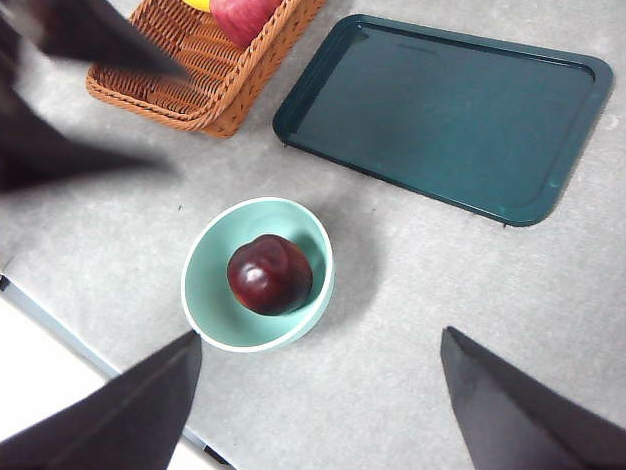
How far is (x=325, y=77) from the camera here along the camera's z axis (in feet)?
1.505

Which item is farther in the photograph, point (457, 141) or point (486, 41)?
point (486, 41)

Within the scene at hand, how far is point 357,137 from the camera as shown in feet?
1.361

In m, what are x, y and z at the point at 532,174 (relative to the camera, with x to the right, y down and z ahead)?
(0.169, -0.047, 0.346)

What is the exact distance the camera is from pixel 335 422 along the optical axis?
32.3cm

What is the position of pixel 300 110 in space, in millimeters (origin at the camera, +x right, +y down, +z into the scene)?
(-12, -125, 451)

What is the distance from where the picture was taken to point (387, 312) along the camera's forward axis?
1.124 ft

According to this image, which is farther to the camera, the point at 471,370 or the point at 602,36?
the point at 602,36

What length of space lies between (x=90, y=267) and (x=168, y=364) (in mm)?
404

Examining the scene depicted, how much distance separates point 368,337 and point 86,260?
30.2 centimetres

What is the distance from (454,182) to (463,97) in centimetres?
8.6

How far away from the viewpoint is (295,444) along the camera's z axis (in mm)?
325

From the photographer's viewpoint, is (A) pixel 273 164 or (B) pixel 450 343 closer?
(B) pixel 450 343

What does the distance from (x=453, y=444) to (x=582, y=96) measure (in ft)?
0.933

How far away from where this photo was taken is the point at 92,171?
0.686 feet

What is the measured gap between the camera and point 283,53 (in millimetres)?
482

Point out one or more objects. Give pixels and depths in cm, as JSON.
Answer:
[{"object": "tray", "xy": [442, 116], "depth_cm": 39.5}, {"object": "plum", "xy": [270, 275], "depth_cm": 30.7}, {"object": "basket", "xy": [204, 75], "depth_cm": 50.9}, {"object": "bowl", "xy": [208, 296], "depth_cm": 34.1}]

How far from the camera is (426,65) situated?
16.65 inches
